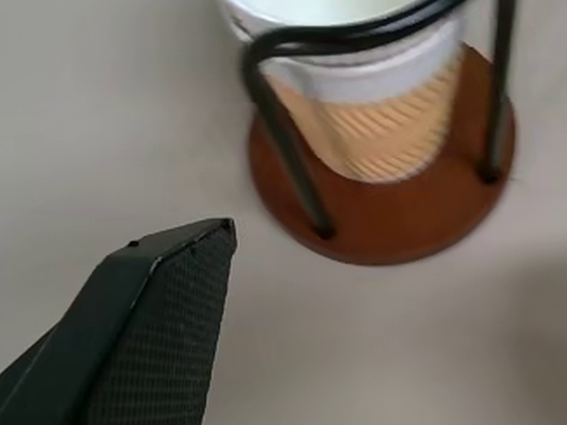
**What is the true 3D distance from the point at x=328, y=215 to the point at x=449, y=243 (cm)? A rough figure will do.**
5cm.

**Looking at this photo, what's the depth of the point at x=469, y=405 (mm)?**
237mm.

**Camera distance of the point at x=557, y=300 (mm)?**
244mm.

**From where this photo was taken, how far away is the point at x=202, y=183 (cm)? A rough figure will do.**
29cm.

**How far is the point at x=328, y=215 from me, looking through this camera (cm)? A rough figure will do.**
25cm.

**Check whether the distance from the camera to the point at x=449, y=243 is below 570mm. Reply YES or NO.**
YES.

